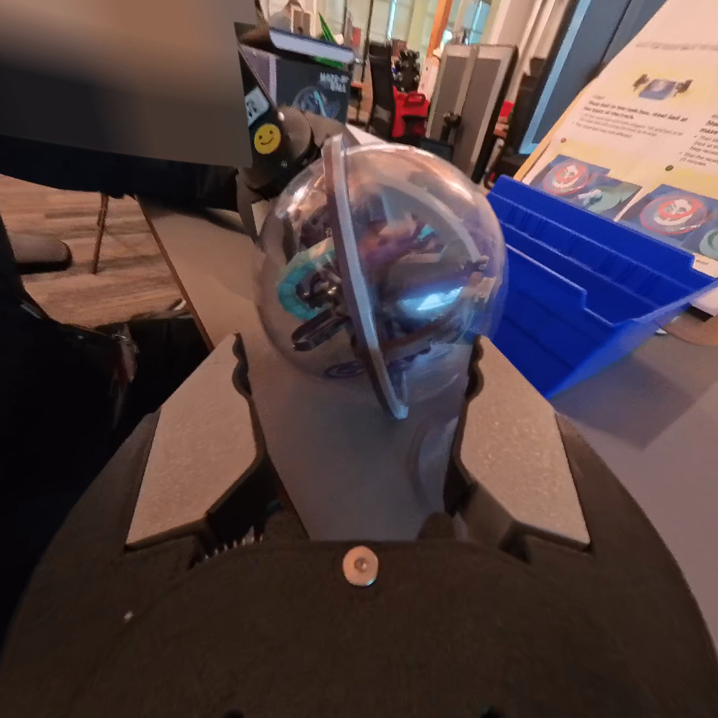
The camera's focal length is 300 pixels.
Query: What's the z-distance of pixel (506, 445) from the camera? I need it in centimetres.
Result: about 8 centimetres
Query: Compute the norm of the vector from pixel (14, 386) to pixel (157, 594). I need it in centimetres.
Result: about 31 centimetres
Query: Could you tell me how far apart pixel (295, 73) and pixel (514, 408) really are? I need it in centimetres.
Result: about 71 centimetres
Query: Can you tell how far pixel (514, 408) is from the camera? I need it in centimetres.
Result: about 9 centimetres
Query: What's the straight distance from pixel (279, 288) over to pixel (76, 341)? I need it in centimetres.
Result: about 33 centimetres
